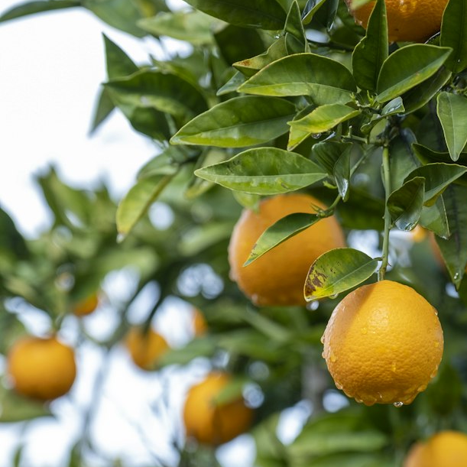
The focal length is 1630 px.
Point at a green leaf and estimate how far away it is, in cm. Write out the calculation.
Location: (264, 172)
Opposite edges: (196, 173), (323, 171)
Size in the image = sqrt((323 - 196)^2 + (173 - 171)^2) = 127 px
Physical size: about 6.9 cm
Depth = focal length * physical size / size in the image = 1630 * 6.9 / 127 = 88.6 cm
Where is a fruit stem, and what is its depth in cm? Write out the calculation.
Location: (386, 213)
Opposite edges: (383, 279), (386, 144)
Size in the image = sqrt((386 - 383)^2 + (279 - 144)^2) = 135 px
Physical size: about 7.4 cm
Depth = focal length * physical size / size in the image = 1630 * 7.4 / 135 = 89.3 cm
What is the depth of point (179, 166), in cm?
107.1
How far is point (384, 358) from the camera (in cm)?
85.9
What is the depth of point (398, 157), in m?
0.94
